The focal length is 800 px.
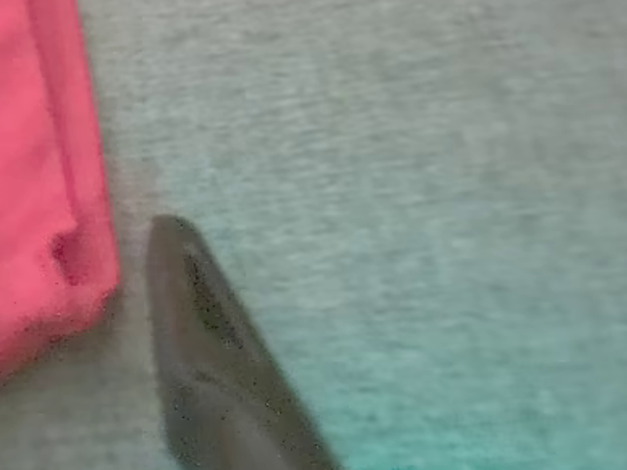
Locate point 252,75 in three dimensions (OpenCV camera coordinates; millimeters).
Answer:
(-8, -22, 113)

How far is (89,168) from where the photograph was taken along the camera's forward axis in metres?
0.104

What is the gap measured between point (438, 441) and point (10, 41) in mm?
75

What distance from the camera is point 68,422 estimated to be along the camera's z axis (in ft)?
0.290

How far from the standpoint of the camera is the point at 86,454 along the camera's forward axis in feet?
0.287

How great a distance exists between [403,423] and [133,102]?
0.052m

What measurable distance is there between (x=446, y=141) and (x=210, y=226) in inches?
1.29

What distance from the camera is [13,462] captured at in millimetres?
85

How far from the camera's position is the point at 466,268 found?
0.345 feet

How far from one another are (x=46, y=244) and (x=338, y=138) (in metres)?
0.041

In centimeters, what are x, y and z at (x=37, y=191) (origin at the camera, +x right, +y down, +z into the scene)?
(-3.5, -0.5, 10.0)

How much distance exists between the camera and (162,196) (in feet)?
0.336

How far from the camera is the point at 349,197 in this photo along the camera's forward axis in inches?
4.19

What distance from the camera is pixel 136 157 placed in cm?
10.4

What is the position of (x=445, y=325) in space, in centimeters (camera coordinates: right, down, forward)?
(1.4, 1.0, 10.2)

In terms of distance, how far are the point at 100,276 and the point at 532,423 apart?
0.165 ft

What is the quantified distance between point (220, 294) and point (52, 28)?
0.166ft

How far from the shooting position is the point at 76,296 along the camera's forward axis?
9.5 centimetres
